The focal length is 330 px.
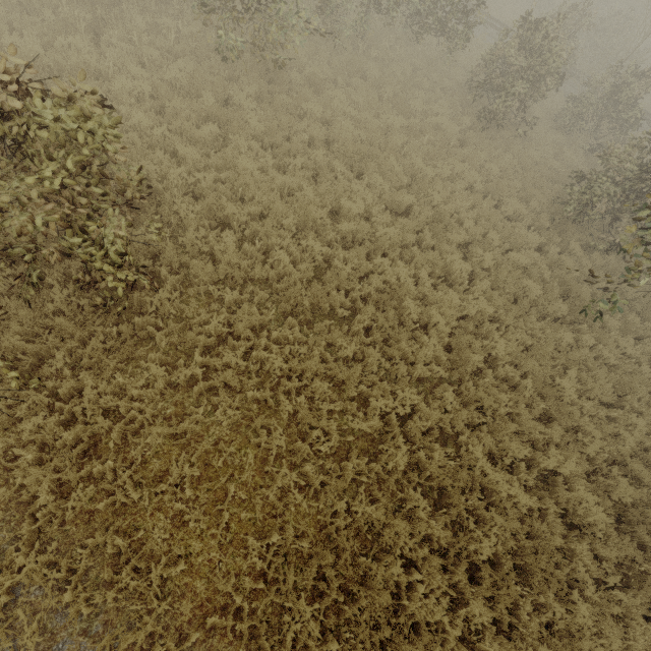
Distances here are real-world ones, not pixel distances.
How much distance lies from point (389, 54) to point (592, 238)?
1102 cm

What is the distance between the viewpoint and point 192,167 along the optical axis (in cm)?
767

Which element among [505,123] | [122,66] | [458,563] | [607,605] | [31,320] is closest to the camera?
[31,320]

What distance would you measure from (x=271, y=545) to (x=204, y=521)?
3.49 feet

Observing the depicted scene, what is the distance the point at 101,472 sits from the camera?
4734mm

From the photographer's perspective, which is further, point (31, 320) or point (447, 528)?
point (447, 528)

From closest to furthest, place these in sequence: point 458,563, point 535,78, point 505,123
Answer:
point 458,563
point 535,78
point 505,123

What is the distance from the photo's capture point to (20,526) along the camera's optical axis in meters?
4.00

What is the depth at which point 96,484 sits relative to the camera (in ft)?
15.5

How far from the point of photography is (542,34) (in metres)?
11.7

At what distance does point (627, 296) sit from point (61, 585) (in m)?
15.4

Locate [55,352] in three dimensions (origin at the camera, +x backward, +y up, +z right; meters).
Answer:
(-5.18, -0.43, -4.30)

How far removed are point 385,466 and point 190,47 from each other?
41.8 ft

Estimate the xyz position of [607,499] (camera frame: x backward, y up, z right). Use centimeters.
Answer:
(-654, -350, 567)

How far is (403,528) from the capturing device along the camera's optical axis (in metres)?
5.48

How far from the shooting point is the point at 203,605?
4.47 metres

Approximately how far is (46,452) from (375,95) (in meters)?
14.0

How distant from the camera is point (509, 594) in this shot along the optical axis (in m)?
5.59

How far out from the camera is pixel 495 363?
8039mm

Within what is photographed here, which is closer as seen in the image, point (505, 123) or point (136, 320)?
point (136, 320)

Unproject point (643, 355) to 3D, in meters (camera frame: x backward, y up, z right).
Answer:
(-9.55, -0.88, 9.33)

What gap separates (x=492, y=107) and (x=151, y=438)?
51.5 feet

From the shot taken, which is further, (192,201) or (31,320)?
(192,201)
